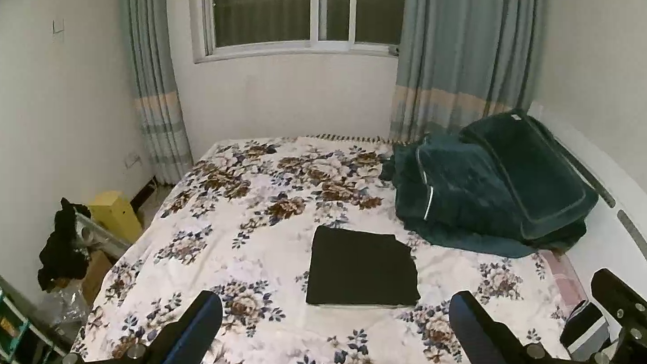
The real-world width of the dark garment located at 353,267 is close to 35.1 cm.
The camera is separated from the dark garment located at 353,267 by 86.8 cm.
